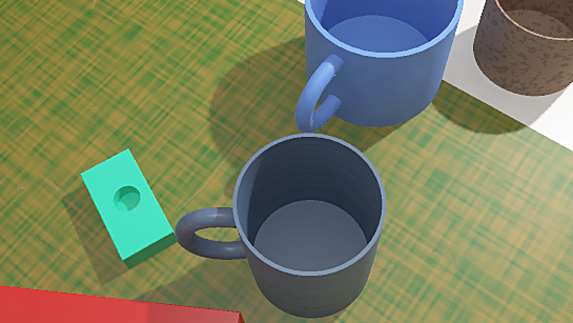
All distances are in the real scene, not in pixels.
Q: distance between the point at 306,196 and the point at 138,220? 9.8cm.
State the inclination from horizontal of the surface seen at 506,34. 90°.
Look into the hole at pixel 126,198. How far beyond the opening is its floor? 1.0cm.
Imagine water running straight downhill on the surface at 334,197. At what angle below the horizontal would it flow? 89°.
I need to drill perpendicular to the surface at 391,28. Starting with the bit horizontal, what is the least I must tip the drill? 90°.
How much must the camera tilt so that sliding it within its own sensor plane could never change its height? 26°.
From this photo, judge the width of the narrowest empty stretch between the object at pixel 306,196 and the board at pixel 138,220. 2.1cm.
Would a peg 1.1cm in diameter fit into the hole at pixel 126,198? Yes.
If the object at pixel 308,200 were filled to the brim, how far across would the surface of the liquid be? 6.7cm.
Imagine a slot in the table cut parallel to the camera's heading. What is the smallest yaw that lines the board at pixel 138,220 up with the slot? 26°.
